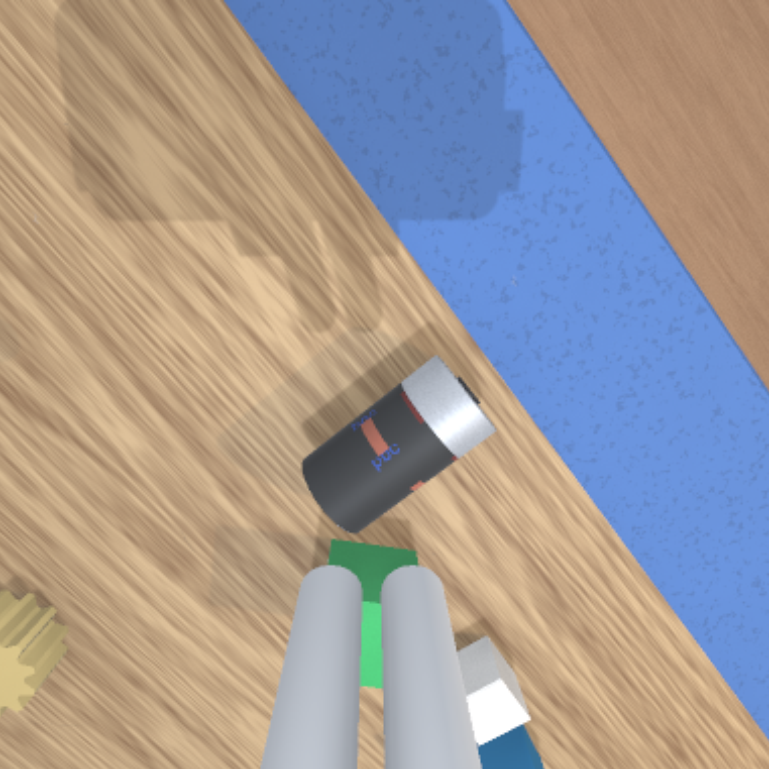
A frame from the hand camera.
Query: Looking at this frame, how far are the fingertips from the battery?
Result: Estimated at 6.4 centimetres.
Query: For alignment with the cube near (491,691), how should the TCP move across and up or down in its own frame?
Result: Shift it 4.6 centimetres to the right and 10.0 centimetres down.
Query: Would the hand remain short of the cube near (491,691) following a 5 centimetres forward move along its axis? True or false?
Result: True
Query: How far forward is the surface at (727,515), measured from the fingertips along where the gripper points?
Result: It's 9.8 centimetres.
Query: Does the surface at (727,515) lie left or right of the jaws?
Result: Right, judging by the image.
